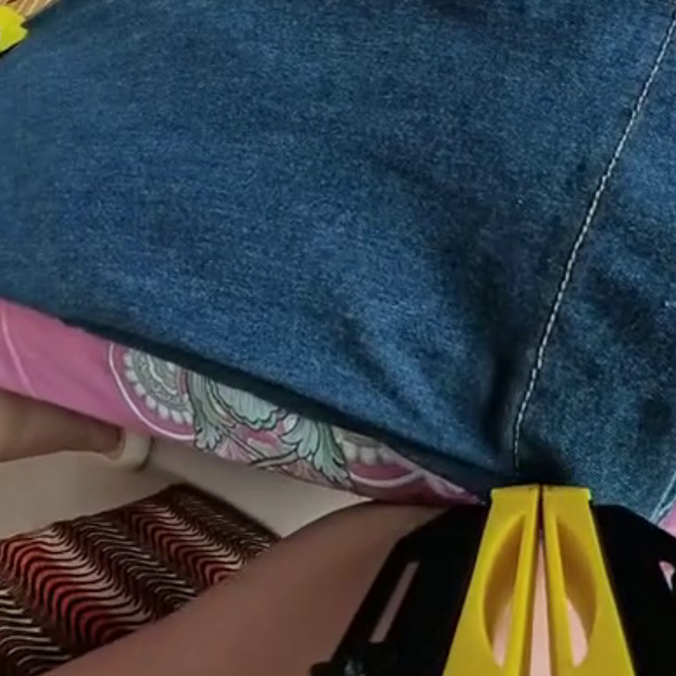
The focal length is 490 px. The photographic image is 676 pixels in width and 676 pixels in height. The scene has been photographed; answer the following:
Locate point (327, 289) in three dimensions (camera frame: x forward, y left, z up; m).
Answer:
(0.178, 0.004, 0.017)

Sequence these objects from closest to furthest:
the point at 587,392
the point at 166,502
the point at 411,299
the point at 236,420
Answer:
the point at 587,392
the point at 411,299
the point at 236,420
the point at 166,502

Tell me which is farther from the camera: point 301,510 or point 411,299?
point 301,510

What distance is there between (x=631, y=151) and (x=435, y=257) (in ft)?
0.25

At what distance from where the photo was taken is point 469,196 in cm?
16.5

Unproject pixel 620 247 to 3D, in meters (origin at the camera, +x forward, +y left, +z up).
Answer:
(0.137, -0.084, 0.033)

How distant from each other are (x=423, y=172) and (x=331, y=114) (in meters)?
0.05

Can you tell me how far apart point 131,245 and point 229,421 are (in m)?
0.09

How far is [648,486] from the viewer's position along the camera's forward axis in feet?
0.40

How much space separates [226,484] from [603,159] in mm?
707

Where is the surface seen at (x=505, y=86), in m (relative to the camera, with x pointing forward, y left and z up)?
(0.165, -0.051, 0.094)

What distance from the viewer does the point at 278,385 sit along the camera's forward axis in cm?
18.5

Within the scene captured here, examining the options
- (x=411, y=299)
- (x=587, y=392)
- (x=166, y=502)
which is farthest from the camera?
(x=166, y=502)

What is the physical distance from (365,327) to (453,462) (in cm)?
5.4

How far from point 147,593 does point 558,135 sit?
50.2cm

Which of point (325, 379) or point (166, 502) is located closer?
point (325, 379)

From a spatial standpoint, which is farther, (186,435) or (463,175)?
(186,435)

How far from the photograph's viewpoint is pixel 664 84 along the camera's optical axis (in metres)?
0.14

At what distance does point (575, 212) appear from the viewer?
14.6 cm

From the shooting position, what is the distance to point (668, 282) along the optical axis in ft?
0.42

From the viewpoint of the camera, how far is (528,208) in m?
0.15

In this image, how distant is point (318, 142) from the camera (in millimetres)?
191

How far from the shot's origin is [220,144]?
208 mm
